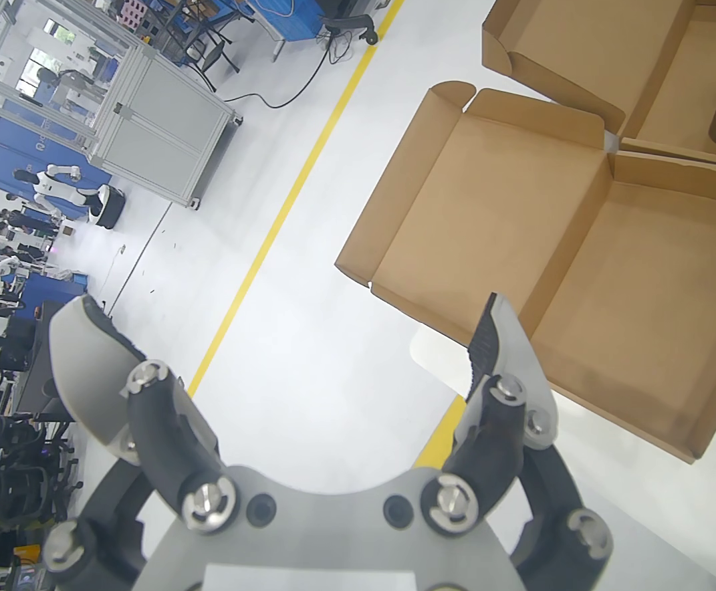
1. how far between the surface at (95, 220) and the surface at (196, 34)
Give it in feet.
They're about 8.7 ft apart.
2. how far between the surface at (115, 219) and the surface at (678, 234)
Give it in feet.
They're about 16.8 ft apart.
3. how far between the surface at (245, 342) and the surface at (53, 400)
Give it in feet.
They're about 6.7 ft apart.
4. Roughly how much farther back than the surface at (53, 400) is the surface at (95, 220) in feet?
4.7 ft farther.
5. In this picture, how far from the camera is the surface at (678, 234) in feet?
It's 1.4 ft away.
